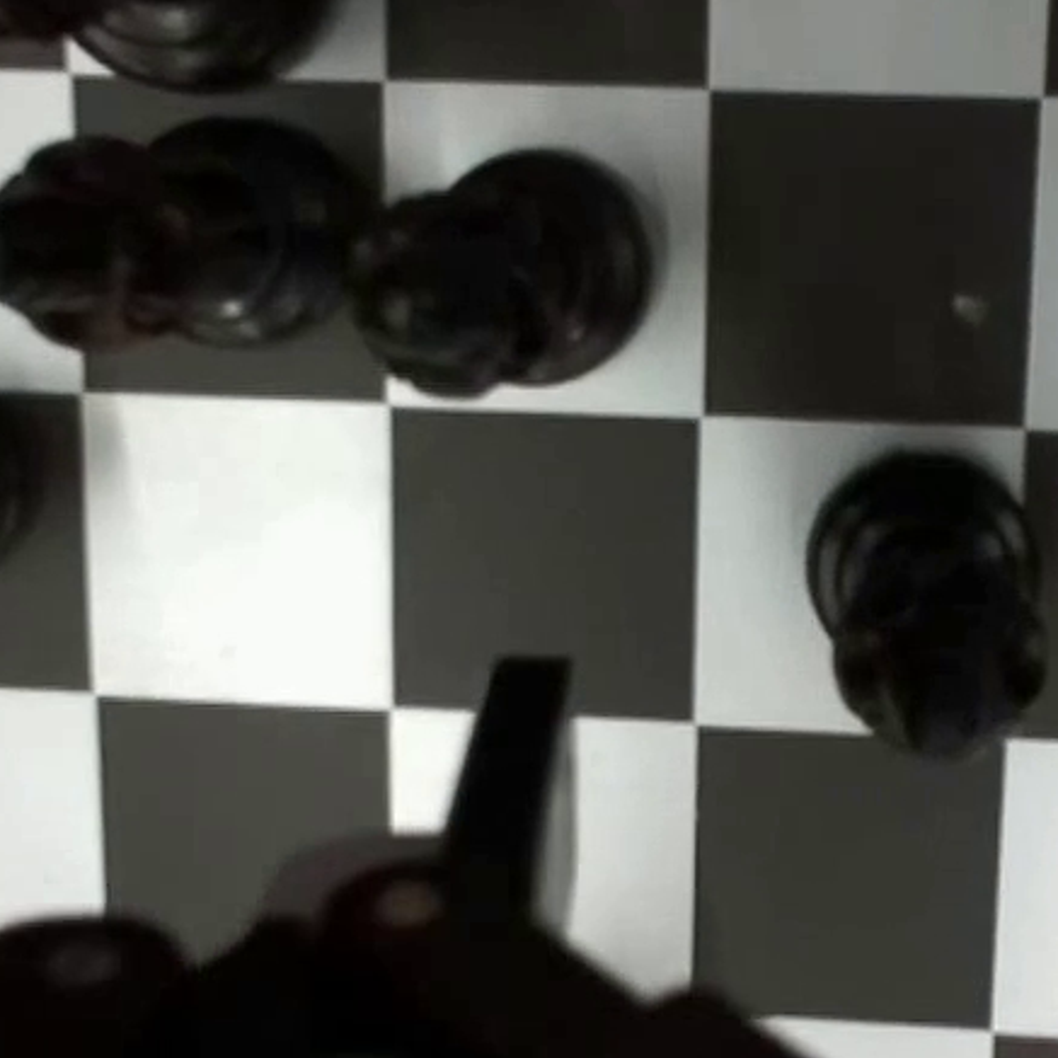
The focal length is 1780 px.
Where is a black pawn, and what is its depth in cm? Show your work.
Position in the image: (509, 260)
Edges: (467, 176), (536, 382)
Size in the image = sqrt((536 - 467)^2 + (382 - 176)^2) = 217 px
True size ≈ 2.1 cm
Depth = focal length * true size / size in the image = 1780 * 2.1 / 217 = 17.2 cm
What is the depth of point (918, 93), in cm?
21.2
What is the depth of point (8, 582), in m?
0.23
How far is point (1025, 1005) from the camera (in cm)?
23.2
